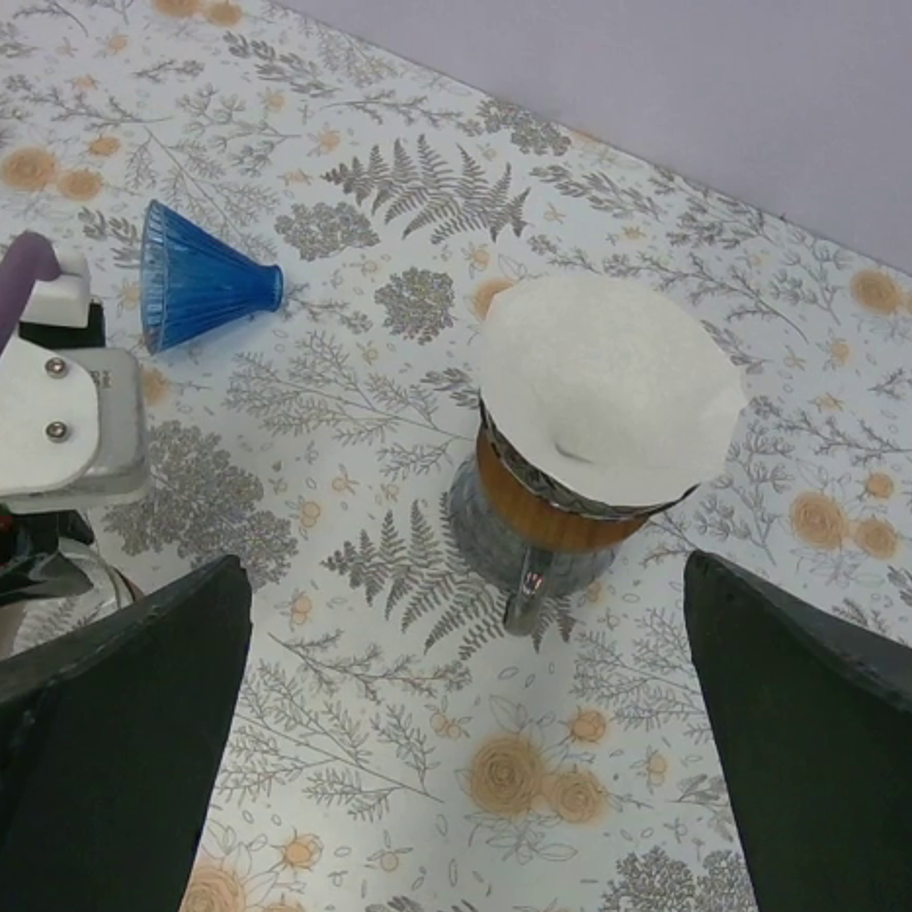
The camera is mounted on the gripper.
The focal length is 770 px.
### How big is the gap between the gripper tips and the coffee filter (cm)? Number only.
19.6

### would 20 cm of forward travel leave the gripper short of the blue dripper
Yes.

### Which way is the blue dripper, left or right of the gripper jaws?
left

